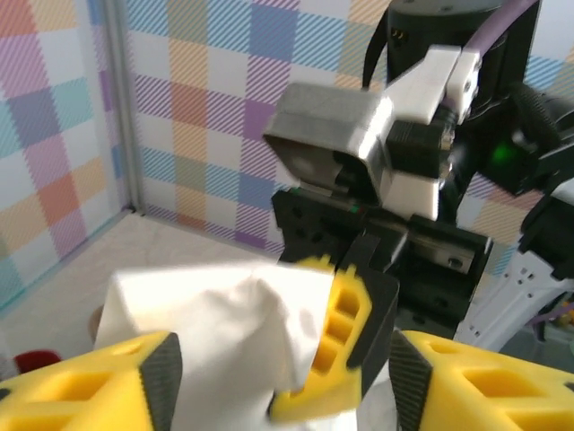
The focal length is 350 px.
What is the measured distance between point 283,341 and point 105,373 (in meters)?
0.053

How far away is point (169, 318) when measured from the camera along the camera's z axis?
9.2cm

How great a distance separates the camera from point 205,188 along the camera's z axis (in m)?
0.898

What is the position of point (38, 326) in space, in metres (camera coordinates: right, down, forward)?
(-0.436, 0.196, 0.623)

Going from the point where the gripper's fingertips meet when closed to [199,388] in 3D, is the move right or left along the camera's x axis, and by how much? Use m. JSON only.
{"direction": "left", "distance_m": 0.026}

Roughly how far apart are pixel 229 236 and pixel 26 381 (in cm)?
90.1

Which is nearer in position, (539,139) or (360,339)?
(360,339)

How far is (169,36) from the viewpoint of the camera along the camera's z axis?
71.7cm

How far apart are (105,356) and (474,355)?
78mm

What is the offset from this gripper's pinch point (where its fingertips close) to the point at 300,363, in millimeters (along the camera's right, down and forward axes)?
(5, 11, 17)

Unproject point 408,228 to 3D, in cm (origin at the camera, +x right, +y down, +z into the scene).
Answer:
(5.6, 0.5, 15.7)

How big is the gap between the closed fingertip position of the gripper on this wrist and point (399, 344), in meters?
0.029

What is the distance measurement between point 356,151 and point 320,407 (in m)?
0.096

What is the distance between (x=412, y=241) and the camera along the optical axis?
0.508 ft

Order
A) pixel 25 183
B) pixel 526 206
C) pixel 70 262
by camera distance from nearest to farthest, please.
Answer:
pixel 25 183
pixel 526 206
pixel 70 262

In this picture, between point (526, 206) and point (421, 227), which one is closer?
point (421, 227)

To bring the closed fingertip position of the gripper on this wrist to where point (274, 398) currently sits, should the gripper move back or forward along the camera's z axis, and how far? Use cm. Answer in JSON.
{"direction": "forward", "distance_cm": 3.8}

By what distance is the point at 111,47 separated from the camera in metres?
0.731

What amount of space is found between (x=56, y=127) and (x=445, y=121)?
755 millimetres

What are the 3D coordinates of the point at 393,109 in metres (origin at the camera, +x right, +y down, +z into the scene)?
(0.036, -0.035, 0.113)

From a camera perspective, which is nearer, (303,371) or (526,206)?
(303,371)

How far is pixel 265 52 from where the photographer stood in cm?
68.3

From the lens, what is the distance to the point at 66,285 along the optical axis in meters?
0.703

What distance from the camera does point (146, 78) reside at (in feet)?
2.565

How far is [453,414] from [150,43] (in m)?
0.842

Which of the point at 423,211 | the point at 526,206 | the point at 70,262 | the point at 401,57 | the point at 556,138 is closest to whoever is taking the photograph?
the point at 423,211

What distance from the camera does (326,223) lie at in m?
0.167
